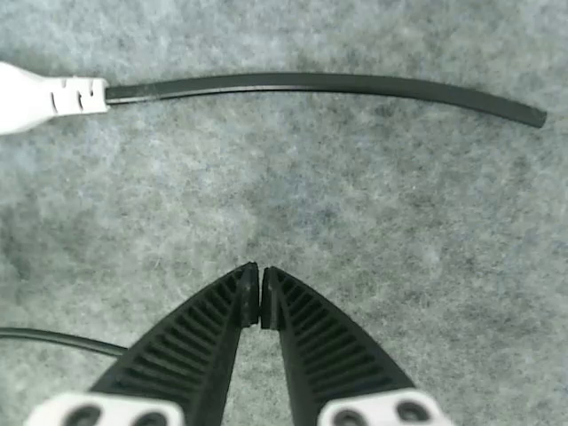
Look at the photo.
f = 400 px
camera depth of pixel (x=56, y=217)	13.2 cm
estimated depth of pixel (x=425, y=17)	11.9 cm
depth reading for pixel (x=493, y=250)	13.4 cm
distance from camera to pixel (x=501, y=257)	13.5 cm
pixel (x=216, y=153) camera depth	12.7 cm
